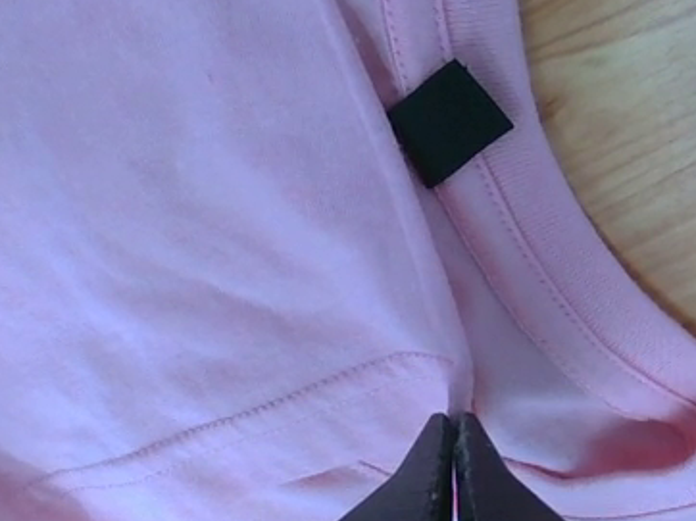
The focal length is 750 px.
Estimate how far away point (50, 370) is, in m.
0.17
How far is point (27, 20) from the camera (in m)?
0.13
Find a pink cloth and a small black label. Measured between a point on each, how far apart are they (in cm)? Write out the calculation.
Pink cloth: at (489, 387), depth ≈ 16.1 cm
Small black label: at (450, 122), depth ≈ 13.1 cm
Gap across the image ≈ 4.9 cm
Depth gap = 16.1 − 13.1 = 3.0 cm
Straight-line distance = √(gap across the image² + depth gap²) = √(4.9² + 3.0²) = 5.7 cm
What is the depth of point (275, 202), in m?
0.14
